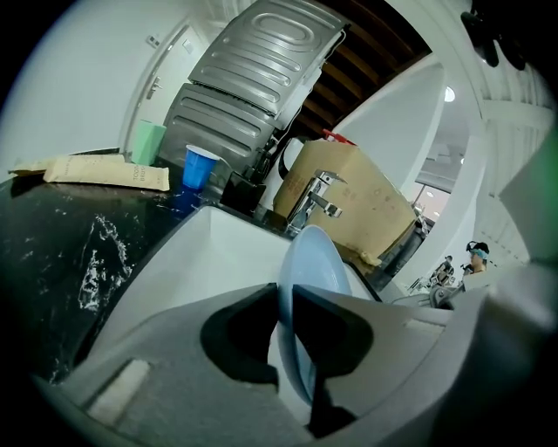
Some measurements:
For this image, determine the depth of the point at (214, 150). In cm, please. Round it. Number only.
51
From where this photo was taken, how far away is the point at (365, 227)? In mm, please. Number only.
468
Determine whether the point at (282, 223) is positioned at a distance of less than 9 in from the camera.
No.
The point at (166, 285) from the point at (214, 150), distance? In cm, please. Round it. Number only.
57
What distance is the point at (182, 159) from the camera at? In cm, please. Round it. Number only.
50
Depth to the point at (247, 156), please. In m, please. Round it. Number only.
0.55
